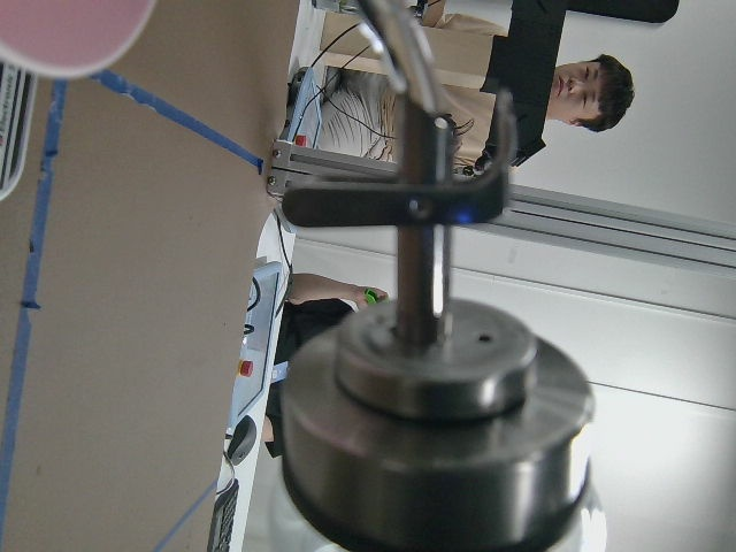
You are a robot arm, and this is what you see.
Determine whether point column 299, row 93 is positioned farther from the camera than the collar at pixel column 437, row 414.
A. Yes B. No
A
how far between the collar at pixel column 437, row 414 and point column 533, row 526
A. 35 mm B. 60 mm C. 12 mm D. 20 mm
A
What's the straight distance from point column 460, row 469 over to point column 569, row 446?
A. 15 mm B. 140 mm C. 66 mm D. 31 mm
D
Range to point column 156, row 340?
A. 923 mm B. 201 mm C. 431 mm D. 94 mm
C
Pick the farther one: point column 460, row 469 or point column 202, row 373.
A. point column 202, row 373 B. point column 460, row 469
A
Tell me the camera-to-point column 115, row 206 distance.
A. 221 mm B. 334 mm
B
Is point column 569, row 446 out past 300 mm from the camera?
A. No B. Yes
A
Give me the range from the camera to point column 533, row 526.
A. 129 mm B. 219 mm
A
